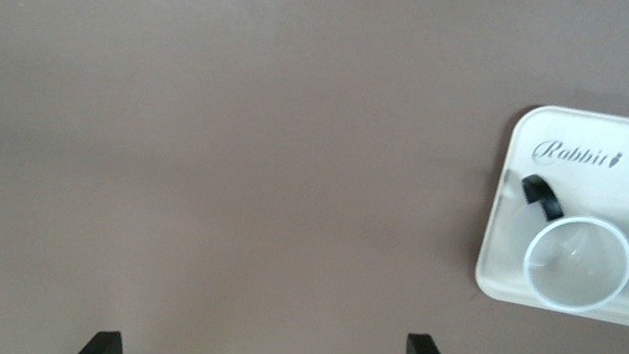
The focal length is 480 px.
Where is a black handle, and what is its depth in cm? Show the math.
Location: (540, 191)
Edge pixels: (527, 177), (555, 219)
Size in pixels = sqrt((555 - 527)**2 + (219 - 177)**2) = 50 px
Physical size ~ 4.8 cm
Distance from the camera = focal length * physical size / size in pixels = 480 * 4.8 / 50 = 46.1 cm
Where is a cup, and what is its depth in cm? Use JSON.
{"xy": [578, 258], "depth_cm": 52.7}
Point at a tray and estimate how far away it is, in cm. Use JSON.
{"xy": [617, 169], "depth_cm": 50.2}
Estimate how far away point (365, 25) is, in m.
0.505
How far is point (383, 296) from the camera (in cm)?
57.6
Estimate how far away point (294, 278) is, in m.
0.586
